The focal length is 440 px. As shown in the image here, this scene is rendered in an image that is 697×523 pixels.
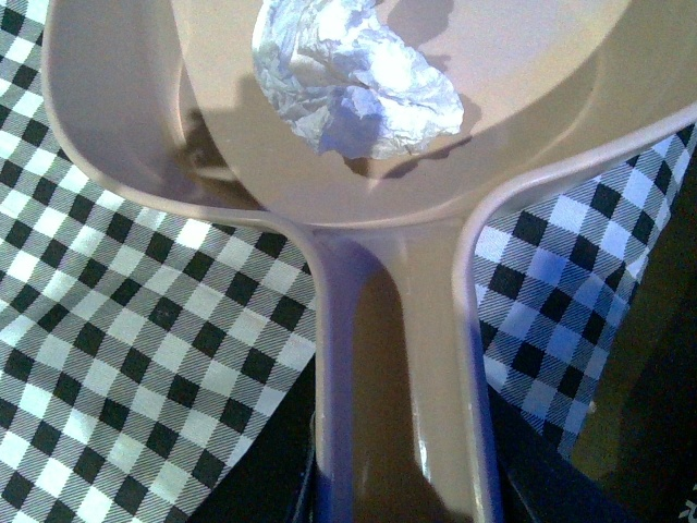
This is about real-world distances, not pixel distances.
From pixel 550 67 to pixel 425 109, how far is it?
0.148 ft

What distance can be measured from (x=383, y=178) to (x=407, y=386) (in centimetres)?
8.5

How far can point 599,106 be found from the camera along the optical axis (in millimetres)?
137

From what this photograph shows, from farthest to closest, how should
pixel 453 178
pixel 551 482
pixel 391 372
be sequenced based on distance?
pixel 453 178 > pixel 391 372 > pixel 551 482

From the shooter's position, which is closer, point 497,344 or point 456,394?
point 456,394

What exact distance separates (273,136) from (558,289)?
0.378 ft

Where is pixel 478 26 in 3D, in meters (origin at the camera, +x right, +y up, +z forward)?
(0.045, 0.084, 0.150)

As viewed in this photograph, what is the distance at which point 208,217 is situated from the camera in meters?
0.096

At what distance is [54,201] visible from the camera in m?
0.183

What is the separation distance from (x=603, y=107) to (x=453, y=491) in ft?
0.413

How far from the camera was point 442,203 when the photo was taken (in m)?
0.144

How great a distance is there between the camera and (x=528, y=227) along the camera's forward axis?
5.93 inches

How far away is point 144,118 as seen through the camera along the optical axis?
0.165m

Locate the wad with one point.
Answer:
[354, 82]

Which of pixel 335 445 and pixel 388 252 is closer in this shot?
pixel 335 445

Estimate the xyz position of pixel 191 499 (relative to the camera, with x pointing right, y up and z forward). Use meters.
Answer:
(-0.054, -0.080, 0.149)

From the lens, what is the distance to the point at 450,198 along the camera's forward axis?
0.471 ft

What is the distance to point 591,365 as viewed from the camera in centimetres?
15.7
